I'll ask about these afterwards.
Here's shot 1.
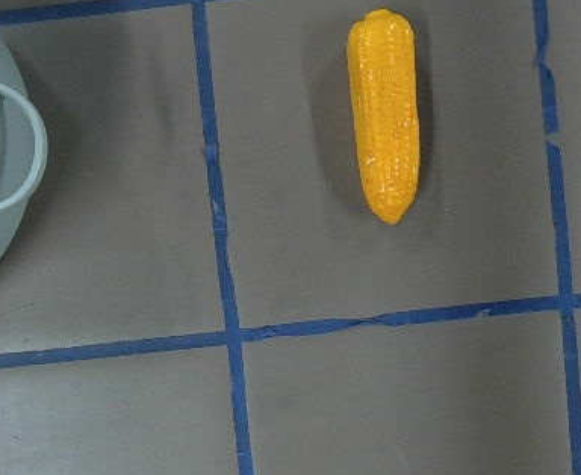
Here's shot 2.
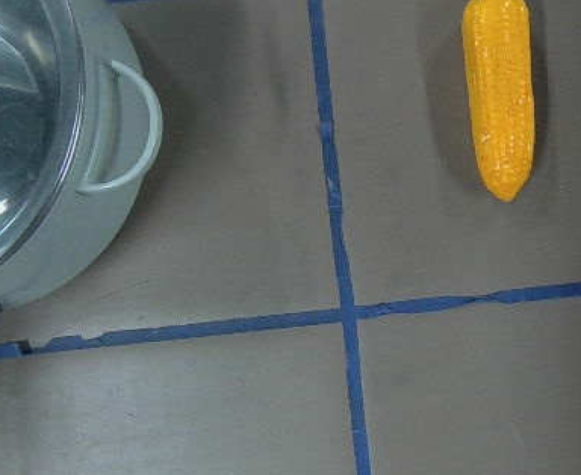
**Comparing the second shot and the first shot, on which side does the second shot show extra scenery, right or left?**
left

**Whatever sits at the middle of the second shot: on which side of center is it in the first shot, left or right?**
left

